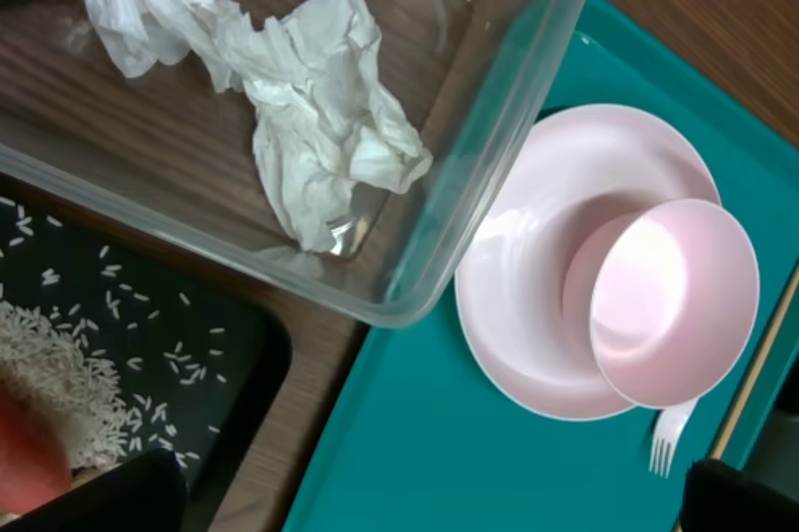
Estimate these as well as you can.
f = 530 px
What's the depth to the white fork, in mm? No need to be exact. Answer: Estimated at 366 millimeters.
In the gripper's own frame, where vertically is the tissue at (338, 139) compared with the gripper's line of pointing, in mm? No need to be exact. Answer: About 26 millimeters up.
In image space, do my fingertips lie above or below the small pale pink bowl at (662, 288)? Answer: The fingertips appear below the small pale pink bowl at (662, 288) in the picture.
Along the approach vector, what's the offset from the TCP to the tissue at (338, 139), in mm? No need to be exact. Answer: 194 millimeters more.
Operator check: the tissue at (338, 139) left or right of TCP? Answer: That's left.
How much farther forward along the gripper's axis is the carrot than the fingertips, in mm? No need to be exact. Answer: Approx. 101 millimeters.
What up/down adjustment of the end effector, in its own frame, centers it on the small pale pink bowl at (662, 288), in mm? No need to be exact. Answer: Move 77 millimeters down.
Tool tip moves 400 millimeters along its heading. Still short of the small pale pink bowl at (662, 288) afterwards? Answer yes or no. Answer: no
